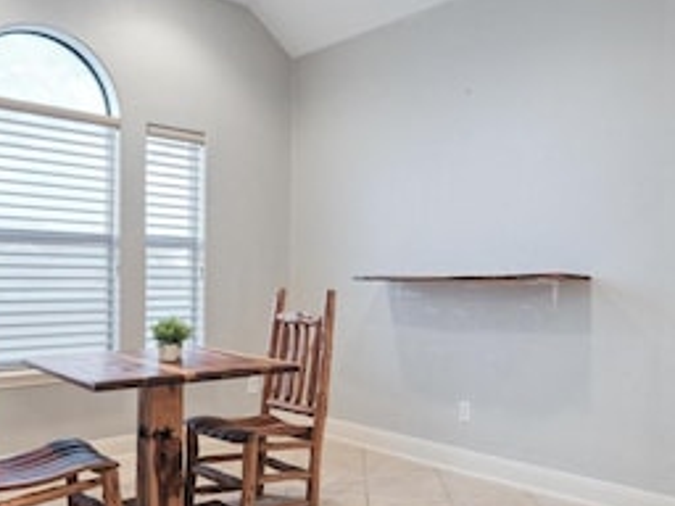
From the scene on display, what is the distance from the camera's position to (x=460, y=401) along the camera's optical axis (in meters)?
3.90

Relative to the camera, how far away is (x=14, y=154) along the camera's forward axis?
146 inches

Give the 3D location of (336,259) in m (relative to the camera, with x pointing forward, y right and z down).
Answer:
(4.69, -0.03, 0.06)

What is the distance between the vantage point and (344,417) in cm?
460

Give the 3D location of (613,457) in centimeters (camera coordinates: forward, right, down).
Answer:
(323, 134, 102)

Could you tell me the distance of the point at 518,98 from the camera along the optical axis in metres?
3.72

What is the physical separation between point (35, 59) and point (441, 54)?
2.46 m

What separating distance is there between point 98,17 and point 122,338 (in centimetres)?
200

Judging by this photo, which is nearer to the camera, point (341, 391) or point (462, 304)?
point (462, 304)

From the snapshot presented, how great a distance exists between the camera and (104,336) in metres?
4.01

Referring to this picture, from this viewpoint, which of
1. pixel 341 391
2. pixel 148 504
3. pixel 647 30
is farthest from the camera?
pixel 341 391

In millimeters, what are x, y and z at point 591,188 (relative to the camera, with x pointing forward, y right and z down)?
(3388, 1275, -315)

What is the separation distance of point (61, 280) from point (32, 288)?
0.18 m

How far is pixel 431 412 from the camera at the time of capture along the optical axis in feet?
13.3

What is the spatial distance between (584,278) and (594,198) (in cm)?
42

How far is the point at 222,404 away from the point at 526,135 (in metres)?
2.68

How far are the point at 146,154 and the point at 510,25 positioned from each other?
92.8 inches

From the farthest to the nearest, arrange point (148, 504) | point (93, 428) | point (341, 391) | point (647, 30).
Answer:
1. point (341, 391)
2. point (93, 428)
3. point (647, 30)
4. point (148, 504)

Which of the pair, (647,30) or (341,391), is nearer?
(647,30)

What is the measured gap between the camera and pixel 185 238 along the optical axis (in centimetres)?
444

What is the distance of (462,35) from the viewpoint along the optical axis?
4.01 m

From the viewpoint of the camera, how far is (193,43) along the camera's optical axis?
448 centimetres

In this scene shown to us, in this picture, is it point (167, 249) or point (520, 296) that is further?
point (167, 249)
